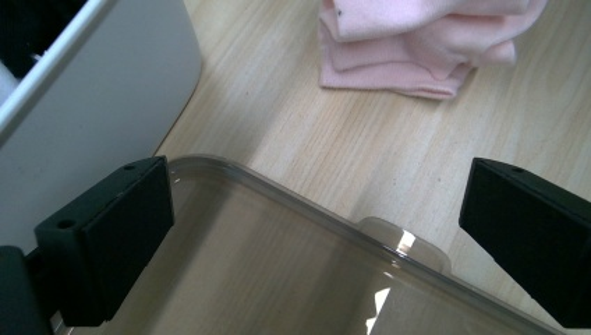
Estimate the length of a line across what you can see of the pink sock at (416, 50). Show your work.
Actual size ≈ 8.6 cm
Edges: (322, 50), (515, 50)
Apparent size = 515 − 322 = 193 px
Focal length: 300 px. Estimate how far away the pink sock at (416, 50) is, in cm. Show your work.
Depth = focal length × actual size / apparent size = 300 × 8.6 / 193 = 13.4 cm
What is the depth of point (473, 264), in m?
0.14
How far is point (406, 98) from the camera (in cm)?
15.5
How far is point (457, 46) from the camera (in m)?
0.13
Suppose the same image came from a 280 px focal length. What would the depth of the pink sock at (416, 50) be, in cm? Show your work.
Depth = focal length × actual size / apparent size = 280 × 8.6 / 193 = 12.5 cm
